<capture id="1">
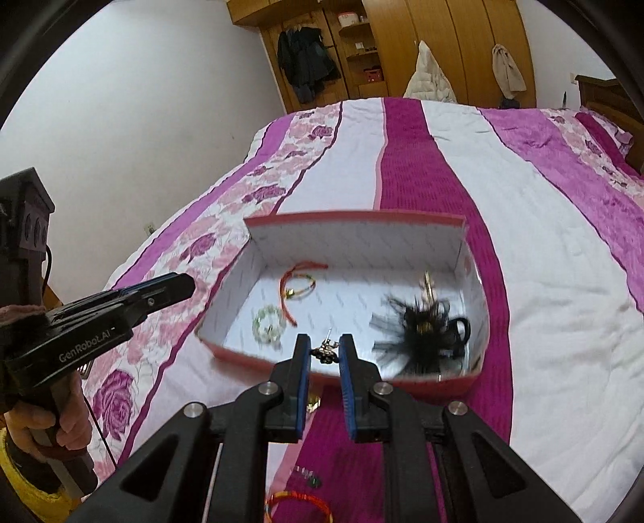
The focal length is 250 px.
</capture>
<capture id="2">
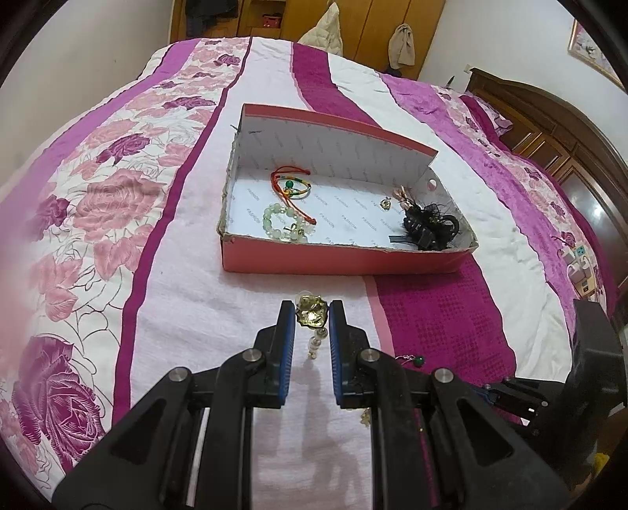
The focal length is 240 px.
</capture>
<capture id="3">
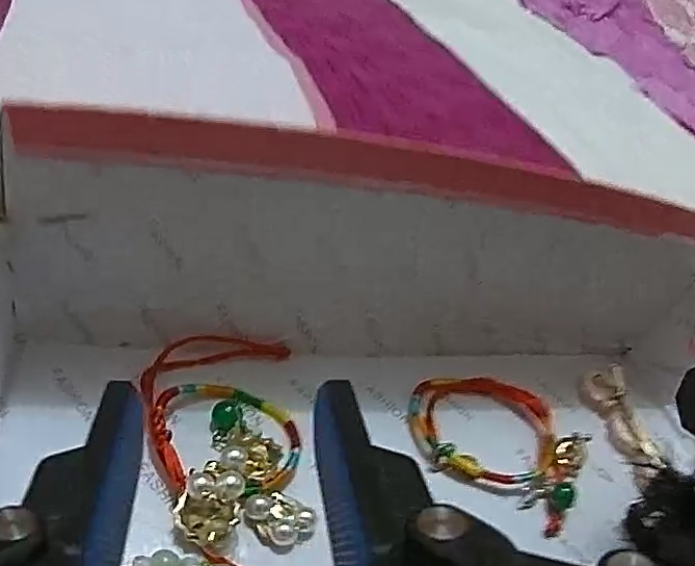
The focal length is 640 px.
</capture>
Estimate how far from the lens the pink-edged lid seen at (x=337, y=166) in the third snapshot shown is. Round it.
7 inches.
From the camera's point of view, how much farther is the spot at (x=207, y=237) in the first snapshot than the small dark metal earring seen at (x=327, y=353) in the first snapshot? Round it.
14 inches.
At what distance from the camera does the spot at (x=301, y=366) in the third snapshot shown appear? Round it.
9 inches.
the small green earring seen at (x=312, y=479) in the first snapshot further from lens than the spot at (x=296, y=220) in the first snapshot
No.
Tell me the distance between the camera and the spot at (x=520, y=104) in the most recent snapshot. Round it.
19 inches.
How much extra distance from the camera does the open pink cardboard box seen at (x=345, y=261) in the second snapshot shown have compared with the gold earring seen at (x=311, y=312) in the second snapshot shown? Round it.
3 inches.
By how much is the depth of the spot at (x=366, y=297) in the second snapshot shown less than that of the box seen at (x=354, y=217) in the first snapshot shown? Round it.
2 inches.
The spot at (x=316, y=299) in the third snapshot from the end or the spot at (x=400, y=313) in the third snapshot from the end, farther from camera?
The spot at (x=316, y=299) in the third snapshot from the end.
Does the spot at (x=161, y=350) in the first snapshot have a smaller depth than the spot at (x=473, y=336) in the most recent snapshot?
No.
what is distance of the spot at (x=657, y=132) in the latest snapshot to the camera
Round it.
22 inches.
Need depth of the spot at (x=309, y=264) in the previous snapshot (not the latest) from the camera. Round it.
8 inches.
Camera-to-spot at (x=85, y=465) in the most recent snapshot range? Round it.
3 inches.
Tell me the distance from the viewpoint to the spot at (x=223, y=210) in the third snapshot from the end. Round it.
22 inches.
